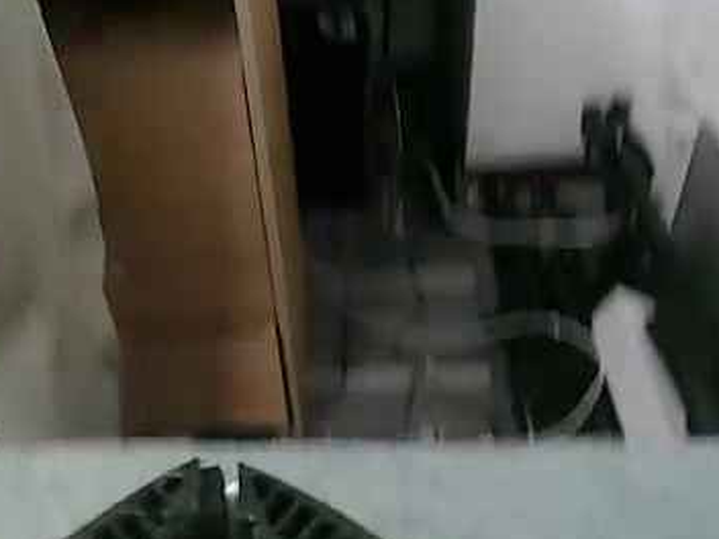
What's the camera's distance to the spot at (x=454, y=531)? 399 mm.
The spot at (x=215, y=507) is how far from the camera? 123 mm.
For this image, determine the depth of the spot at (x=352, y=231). 1614 mm.
